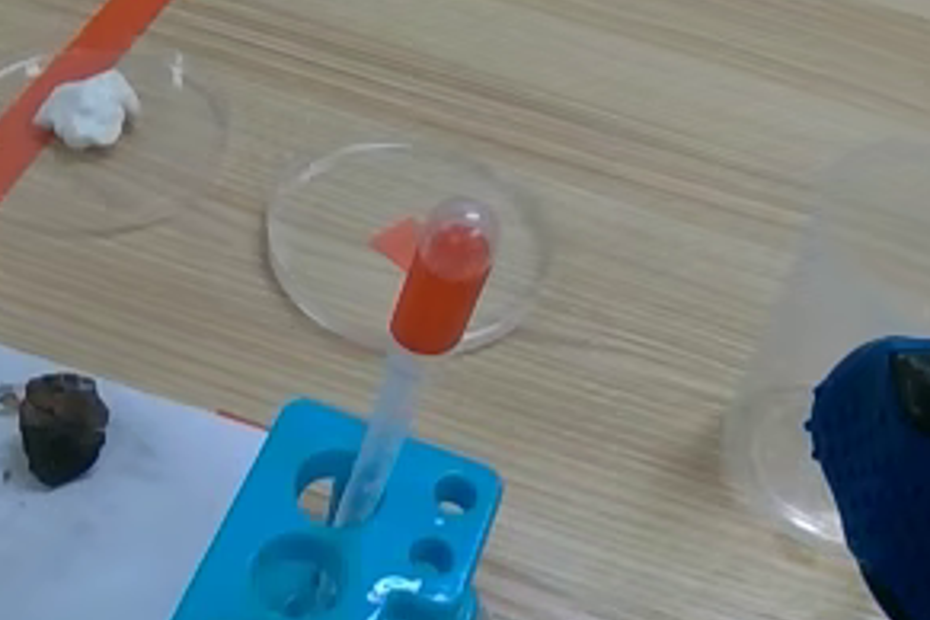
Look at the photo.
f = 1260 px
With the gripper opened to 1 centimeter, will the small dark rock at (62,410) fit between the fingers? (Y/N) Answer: N
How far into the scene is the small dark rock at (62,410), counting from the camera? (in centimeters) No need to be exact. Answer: Depth: 33 centimeters.
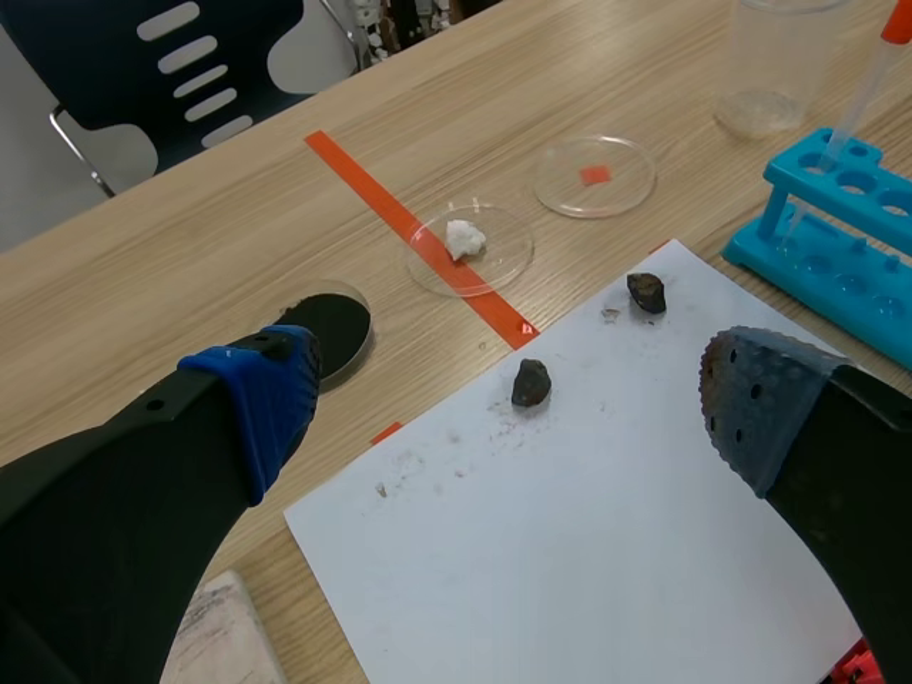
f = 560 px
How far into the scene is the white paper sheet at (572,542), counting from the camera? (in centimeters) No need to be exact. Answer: Depth: 27 centimeters.
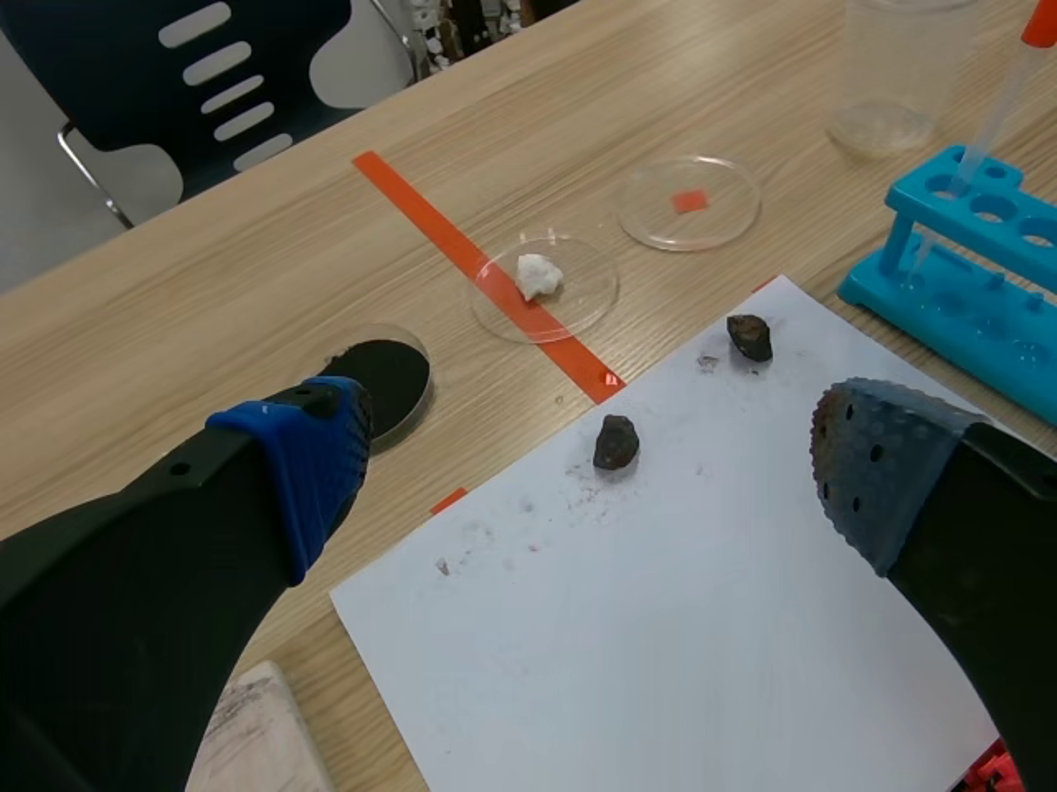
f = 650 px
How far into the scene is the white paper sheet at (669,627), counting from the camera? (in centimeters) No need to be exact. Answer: Depth: 27 centimeters.
